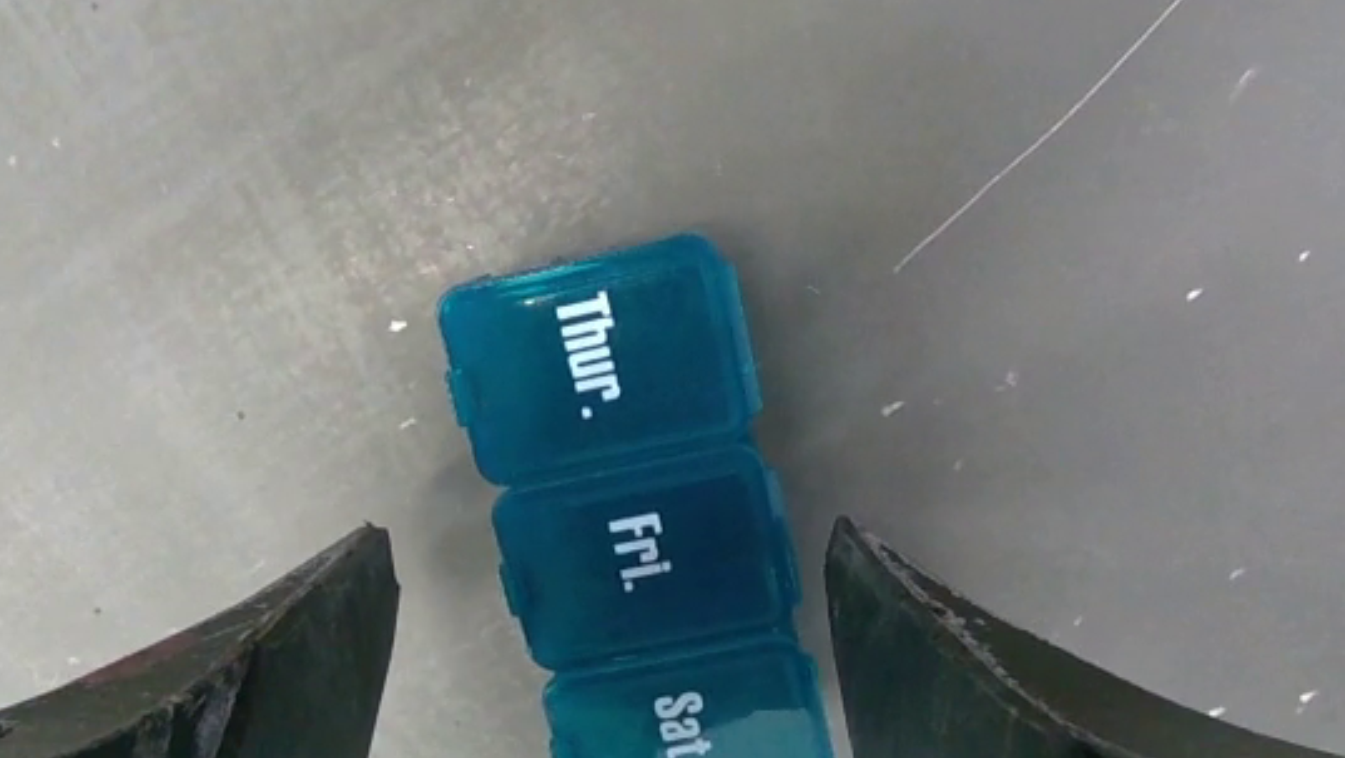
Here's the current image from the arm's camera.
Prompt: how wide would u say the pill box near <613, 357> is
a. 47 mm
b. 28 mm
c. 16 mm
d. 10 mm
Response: b

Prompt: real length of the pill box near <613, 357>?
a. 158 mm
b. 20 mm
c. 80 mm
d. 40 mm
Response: d

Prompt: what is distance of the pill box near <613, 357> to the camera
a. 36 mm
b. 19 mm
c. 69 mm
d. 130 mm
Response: d

